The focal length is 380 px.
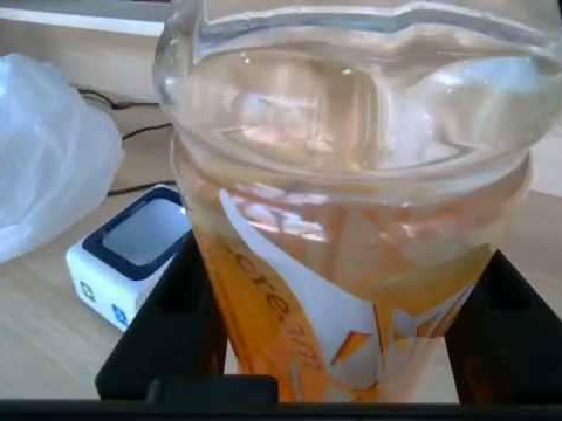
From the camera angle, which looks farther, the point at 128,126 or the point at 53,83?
the point at 128,126

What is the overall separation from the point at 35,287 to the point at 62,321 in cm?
5.7

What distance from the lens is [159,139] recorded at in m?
0.603

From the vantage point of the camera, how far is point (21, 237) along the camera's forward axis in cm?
35.9

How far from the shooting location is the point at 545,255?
329 mm

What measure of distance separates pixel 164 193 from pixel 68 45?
0.626 m

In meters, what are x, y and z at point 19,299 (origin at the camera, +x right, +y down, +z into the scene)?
(-0.226, 0.078, 0.343)

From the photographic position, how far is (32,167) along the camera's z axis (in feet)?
1.148

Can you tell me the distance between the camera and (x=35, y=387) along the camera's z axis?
27.5 centimetres

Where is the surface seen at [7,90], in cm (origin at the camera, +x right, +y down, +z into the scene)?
(-24.0, -10.6, 34.8)

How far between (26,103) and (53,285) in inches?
6.52

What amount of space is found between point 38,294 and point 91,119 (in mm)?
185

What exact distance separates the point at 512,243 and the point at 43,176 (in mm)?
436

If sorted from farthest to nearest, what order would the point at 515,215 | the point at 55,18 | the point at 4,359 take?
the point at 55,18 → the point at 515,215 → the point at 4,359

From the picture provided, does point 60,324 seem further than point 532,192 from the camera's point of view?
No

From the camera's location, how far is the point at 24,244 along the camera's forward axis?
0.366 meters

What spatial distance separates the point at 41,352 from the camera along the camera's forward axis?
0.974 feet

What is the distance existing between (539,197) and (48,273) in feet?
1.635

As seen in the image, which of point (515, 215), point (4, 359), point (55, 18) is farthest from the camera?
point (55, 18)

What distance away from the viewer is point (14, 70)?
367mm

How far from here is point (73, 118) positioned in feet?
1.282

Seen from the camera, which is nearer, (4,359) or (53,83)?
(4,359)

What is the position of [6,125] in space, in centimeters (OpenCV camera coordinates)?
(-23.4, -7.3, 33.8)
